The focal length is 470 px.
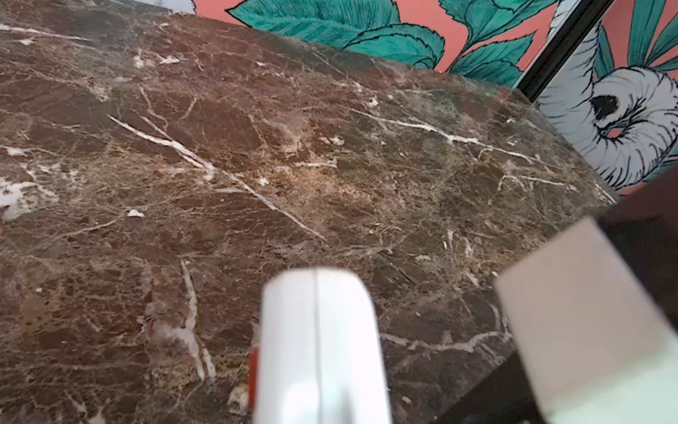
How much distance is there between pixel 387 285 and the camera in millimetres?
335

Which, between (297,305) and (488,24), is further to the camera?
(488,24)

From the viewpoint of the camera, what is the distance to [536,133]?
694 mm

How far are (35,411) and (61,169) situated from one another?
0.457 feet

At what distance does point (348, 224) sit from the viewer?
0.361 metres

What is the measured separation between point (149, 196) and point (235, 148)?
88 mm

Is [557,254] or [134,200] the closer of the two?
[557,254]

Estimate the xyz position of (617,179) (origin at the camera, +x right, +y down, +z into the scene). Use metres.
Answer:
(0.422, -0.045, 0.745)

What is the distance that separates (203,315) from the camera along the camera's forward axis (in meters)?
0.252

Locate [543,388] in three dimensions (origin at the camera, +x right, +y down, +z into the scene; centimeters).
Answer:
(2.9, 2.4, 6.9)

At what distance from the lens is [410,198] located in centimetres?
42.5

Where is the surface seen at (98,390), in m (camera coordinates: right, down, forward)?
(-0.108, 0.075, 0.202)

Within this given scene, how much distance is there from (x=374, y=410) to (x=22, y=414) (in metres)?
0.182

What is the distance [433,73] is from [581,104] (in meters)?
0.286

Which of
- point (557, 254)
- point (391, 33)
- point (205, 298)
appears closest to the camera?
point (557, 254)

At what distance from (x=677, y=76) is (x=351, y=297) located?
78.4 centimetres

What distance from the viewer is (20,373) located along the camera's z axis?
192 mm

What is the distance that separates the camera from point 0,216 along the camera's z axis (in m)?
0.236

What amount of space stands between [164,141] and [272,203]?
3.39 inches

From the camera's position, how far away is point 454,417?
155mm

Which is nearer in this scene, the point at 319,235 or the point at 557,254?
the point at 557,254

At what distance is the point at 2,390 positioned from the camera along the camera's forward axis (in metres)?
0.185

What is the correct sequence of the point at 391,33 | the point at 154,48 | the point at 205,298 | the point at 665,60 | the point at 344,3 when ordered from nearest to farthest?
the point at 205,298, the point at 154,48, the point at 344,3, the point at 391,33, the point at 665,60
